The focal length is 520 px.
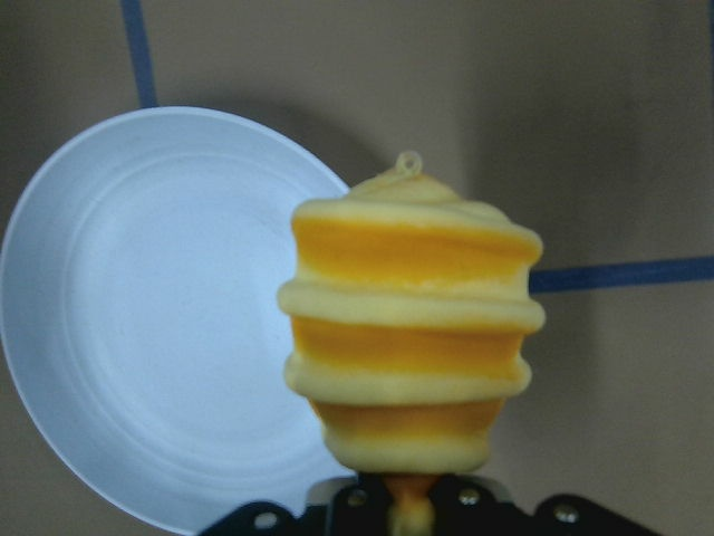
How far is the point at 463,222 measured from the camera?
0.352 feet

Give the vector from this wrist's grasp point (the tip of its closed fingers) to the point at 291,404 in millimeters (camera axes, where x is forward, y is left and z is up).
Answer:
(100, 46, -11)

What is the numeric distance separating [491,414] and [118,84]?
0.755 feet

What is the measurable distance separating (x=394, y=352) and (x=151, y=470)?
0.22 m

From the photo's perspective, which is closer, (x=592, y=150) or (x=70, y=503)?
(x=592, y=150)

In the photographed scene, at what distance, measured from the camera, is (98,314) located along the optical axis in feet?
0.88

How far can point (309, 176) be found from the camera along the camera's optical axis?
224mm

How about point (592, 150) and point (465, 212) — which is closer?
point (465, 212)

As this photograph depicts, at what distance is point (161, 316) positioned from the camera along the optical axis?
0.871ft

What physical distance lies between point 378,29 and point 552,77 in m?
0.07

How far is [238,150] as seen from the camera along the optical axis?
23.3 cm

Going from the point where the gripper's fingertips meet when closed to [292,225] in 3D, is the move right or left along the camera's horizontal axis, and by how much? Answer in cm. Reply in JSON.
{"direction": "left", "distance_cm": 2.7}

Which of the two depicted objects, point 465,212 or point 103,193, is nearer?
point 465,212

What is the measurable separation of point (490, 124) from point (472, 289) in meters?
0.13

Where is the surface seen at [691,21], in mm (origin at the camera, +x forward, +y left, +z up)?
(200, -129, 96)

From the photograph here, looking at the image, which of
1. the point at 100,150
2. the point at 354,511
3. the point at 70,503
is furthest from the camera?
the point at 70,503

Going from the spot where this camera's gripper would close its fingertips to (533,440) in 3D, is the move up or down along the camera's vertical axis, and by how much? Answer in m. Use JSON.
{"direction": "down", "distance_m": 0.023}

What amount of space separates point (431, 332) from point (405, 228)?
22 millimetres

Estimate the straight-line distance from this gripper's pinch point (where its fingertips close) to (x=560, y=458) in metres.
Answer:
0.12

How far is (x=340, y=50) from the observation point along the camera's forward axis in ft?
0.74

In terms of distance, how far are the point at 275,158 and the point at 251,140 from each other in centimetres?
1.2

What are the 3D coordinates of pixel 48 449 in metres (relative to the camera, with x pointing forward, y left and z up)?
(0.297, 0.179, -0.104)

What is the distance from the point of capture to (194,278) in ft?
0.85

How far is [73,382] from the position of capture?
0.27 metres

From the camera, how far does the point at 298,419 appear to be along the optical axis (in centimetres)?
26.0

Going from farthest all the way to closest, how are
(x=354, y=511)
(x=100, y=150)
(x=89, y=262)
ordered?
1. (x=89, y=262)
2. (x=100, y=150)
3. (x=354, y=511)

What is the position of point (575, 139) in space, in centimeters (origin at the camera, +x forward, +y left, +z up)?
(21.5, -8.9, 5.3)
